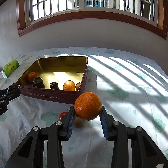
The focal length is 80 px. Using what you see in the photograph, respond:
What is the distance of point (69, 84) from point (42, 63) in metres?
0.225

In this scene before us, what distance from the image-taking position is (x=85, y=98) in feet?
0.335

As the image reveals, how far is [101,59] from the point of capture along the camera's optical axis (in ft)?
1.247

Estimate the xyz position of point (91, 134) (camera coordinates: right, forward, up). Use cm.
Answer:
(1.5, 14.4, -10.6)

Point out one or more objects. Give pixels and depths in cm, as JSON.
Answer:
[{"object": "table", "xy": [132, 82], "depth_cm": 25.1}, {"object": "bumpy orange tangerine", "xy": [88, 105], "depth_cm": 9.6}]

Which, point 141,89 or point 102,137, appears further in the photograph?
point 141,89

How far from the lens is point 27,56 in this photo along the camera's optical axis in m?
0.534

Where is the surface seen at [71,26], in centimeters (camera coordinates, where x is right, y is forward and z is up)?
(-10.9, 52.2, 46.7)

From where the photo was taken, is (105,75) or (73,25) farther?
(73,25)

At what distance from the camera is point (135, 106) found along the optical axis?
182mm

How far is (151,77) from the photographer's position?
0.274m

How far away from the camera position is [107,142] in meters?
0.126

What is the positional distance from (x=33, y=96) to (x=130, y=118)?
28.3 cm

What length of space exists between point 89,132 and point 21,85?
0.915ft

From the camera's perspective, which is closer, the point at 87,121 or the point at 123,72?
the point at 87,121

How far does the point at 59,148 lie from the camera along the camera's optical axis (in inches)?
1.78

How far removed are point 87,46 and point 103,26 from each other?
0.743 feet

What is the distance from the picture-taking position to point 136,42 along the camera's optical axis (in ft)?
1.567
